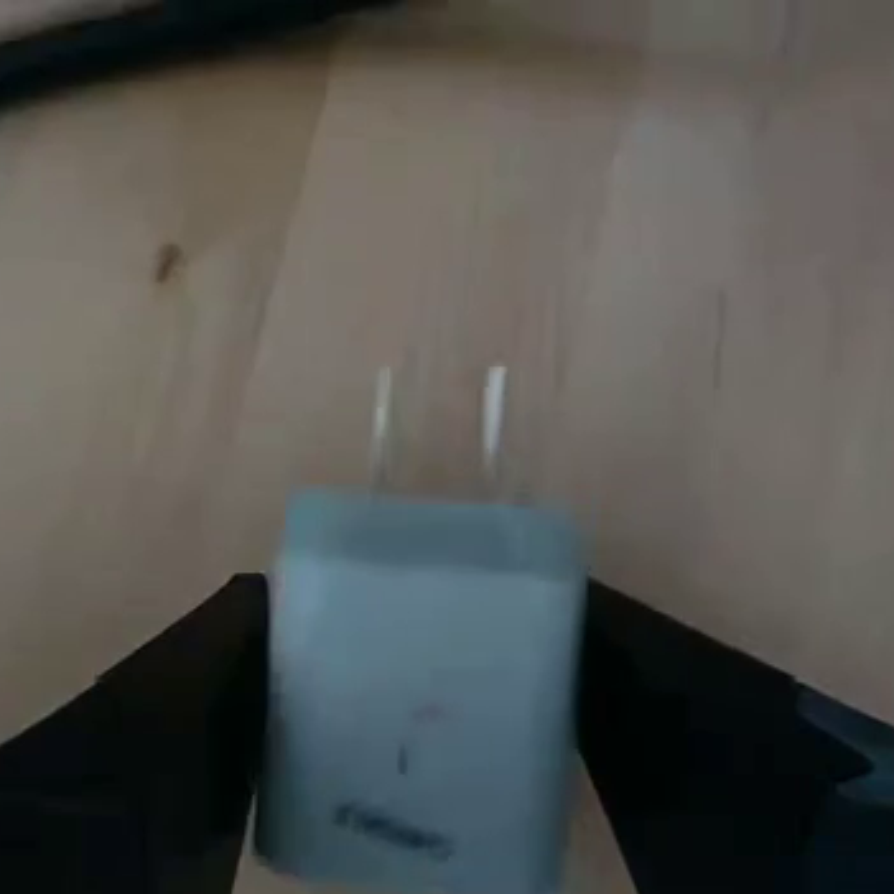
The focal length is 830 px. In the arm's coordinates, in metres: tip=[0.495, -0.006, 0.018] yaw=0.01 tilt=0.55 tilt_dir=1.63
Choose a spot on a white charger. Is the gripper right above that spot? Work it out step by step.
White charger: at (421, 688)
Where the gripper would land: (409, 611)
Offset right in the picture: about 0.000 m
Offset up in the picture: about -0.009 m
Picture right, in the arm's axes = (cos(yaw), sin(yaw)) = (cos(0.01), sin(0.01)) = (1.000, 0.010)
Picture up, in the arm's axes = (-sin(yaw), cos(yaw)) = (-0.010, 1.000)
Move = offset right * picture right + offset up * picture up = 0.000 * (1.000, 0.010) + (-0.009) * (-0.010, 1.000) = (0.000, -0.009) m
New position = tip + move = (0.495, -0.006) + (0.000, -0.009) = (0.495, -0.015) m
Distance to move = sqrt(0.000^2 + (-0.009)^2) = 0.009 m
Lined up (within 0.02 m)? 0.009 < 0.02, so yes
